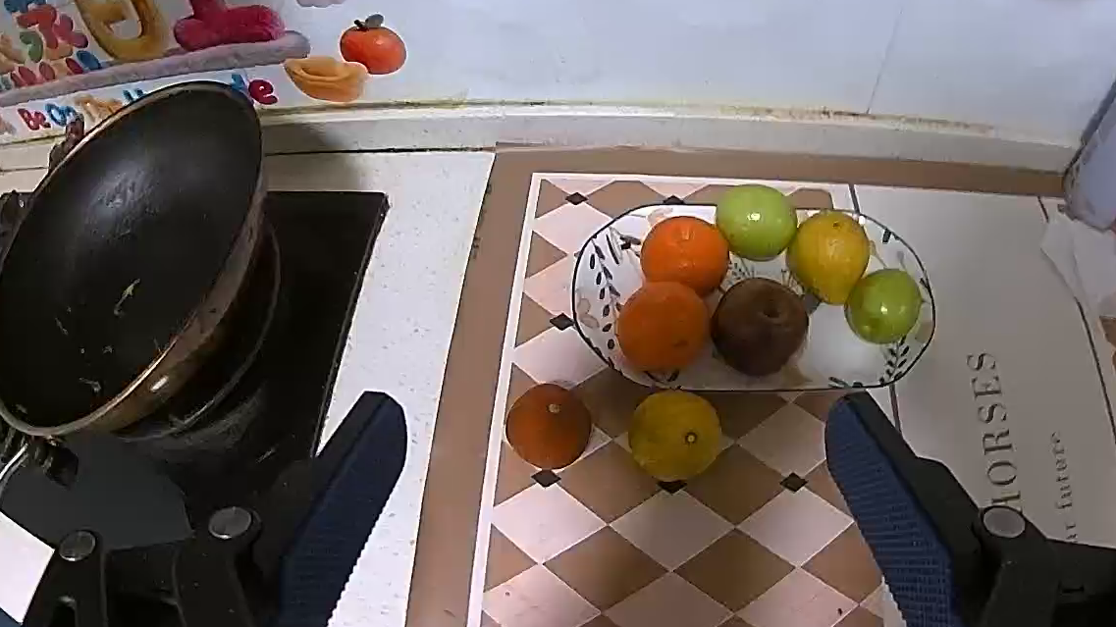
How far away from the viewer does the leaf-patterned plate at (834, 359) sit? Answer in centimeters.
41.8 cm
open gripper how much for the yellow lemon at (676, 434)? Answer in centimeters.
5.7 cm
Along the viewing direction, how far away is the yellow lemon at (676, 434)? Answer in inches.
13.5 in
